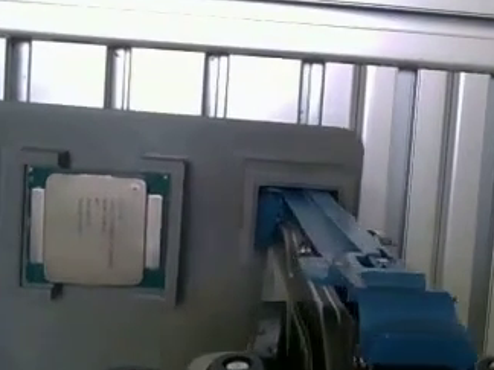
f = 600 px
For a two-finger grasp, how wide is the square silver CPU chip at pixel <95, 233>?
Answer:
0.038 meters.
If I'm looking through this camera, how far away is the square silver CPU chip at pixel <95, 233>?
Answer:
0.225 meters.
